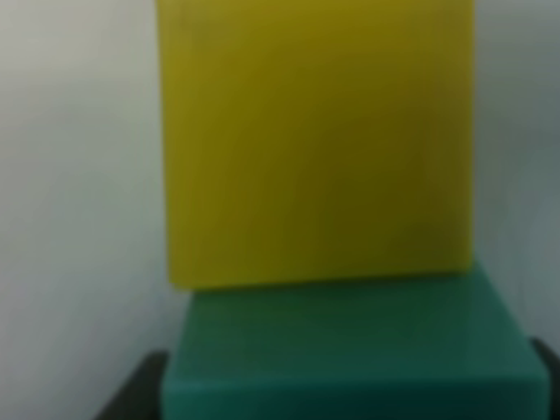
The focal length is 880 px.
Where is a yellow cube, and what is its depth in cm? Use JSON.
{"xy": [315, 91], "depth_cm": 11.5}
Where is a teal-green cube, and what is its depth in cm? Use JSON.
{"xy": [370, 397], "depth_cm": 9.5}
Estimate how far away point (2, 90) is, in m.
0.14
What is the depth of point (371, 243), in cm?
11.9
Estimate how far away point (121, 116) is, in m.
0.14
